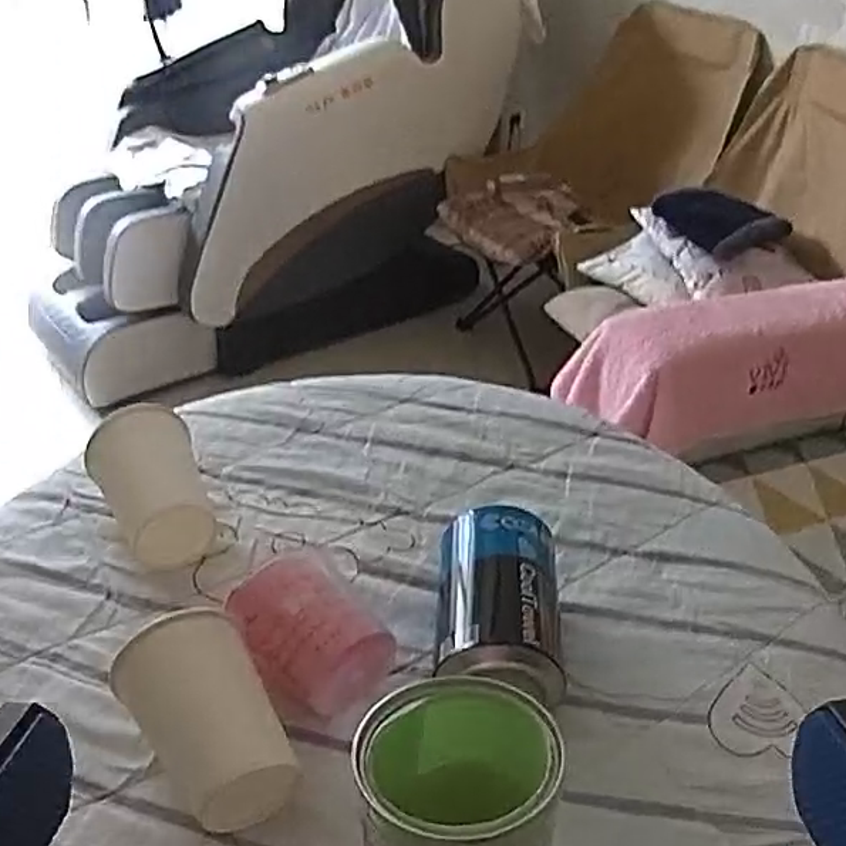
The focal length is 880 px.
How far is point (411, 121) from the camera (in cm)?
197.5
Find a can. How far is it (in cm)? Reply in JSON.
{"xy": [496, 555], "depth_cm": 44.5}
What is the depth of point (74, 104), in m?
2.61
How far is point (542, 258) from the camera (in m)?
1.79
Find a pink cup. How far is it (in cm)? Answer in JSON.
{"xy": [314, 646], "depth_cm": 40.6}
